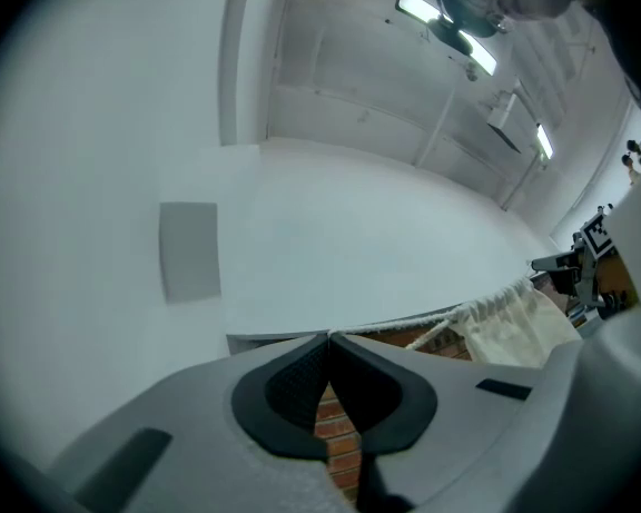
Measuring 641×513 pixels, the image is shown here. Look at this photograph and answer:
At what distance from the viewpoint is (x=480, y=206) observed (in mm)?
1498

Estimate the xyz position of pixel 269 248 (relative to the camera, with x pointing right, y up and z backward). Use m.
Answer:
(-0.167, 0.025, -0.541)

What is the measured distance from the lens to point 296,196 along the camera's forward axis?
76.1cm

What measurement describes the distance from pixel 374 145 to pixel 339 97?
598 millimetres

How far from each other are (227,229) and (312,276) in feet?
0.893

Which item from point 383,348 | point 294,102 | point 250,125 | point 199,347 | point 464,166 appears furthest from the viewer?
point 464,166

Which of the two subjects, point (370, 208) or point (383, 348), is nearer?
point (383, 348)

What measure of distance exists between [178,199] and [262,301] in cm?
32.4

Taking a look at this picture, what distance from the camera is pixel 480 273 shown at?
0.687m

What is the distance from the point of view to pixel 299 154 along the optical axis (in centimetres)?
115.4

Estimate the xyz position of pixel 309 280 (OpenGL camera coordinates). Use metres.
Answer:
(-0.032, -0.073, -0.496)

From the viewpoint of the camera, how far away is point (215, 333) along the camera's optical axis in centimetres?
31.7

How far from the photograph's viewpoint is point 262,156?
3.339ft

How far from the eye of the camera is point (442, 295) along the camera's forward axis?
552 millimetres

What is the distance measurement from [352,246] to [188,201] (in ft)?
1.716

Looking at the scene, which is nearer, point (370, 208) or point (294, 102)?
point (370, 208)

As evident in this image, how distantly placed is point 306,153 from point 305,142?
0.308 m

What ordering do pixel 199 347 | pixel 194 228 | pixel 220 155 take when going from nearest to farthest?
pixel 199 347 → pixel 194 228 → pixel 220 155

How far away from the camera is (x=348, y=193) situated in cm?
88.0

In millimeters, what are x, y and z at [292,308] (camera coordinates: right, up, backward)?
(-76, -139, -435)

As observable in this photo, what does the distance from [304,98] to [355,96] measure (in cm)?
53.2

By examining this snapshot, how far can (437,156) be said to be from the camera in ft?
5.273

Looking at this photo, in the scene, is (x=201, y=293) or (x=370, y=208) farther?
(x=370, y=208)
